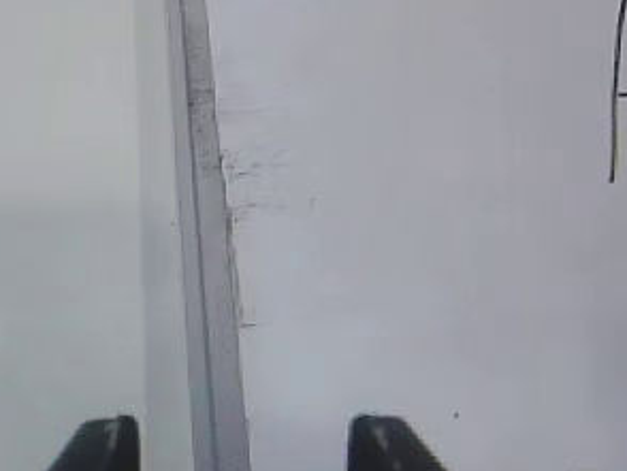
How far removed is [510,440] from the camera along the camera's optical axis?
0.341 metres

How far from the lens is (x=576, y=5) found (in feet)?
1.542

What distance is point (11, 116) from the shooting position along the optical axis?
1.449ft

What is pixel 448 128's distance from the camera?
425 millimetres

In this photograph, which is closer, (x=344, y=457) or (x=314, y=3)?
(x=344, y=457)

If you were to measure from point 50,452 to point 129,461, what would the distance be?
252mm

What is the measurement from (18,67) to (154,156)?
8.8cm

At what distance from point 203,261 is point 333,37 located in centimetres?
13.1

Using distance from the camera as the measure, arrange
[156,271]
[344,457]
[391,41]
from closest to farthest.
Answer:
[344,457], [156,271], [391,41]

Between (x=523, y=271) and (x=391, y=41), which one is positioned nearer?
(x=523, y=271)

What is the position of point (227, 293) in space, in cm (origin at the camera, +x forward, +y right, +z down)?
(37.6, -3.1, 2.1)

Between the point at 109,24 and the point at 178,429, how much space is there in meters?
0.213

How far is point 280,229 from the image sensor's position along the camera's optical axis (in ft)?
1.292

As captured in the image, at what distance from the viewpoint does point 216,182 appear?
0.409m

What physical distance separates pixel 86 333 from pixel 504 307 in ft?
0.485

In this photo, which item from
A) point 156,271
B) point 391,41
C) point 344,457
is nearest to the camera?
point 344,457

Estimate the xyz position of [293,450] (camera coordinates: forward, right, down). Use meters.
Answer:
(0.338, -0.007, 0.069)

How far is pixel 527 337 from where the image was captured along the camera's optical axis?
0.364 metres

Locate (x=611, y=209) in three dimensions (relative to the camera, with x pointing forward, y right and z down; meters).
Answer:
(0.398, 0.109, -0.010)

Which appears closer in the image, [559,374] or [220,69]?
[559,374]

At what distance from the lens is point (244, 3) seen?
1.560 ft

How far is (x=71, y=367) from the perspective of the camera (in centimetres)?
36.4

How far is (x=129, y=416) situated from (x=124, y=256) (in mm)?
69
